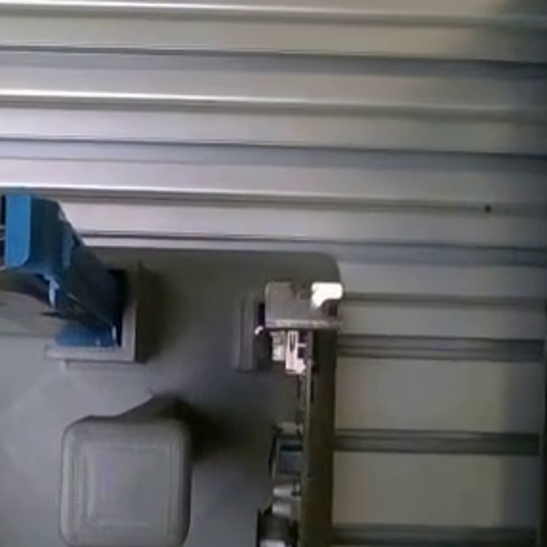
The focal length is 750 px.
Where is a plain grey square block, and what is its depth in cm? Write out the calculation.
Pixel: (124, 462)
Edge pixels: (63, 476), (189, 476)
Size in pixels = 189 − 63 = 126 px
Actual size ≈ 2.8 cm
Depth = focal length × actual size ÷ size in pixels = 750 × 2.8 ÷ 126 = 16.7 cm
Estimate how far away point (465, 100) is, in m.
0.315
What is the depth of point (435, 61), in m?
0.316
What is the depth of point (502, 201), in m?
0.313
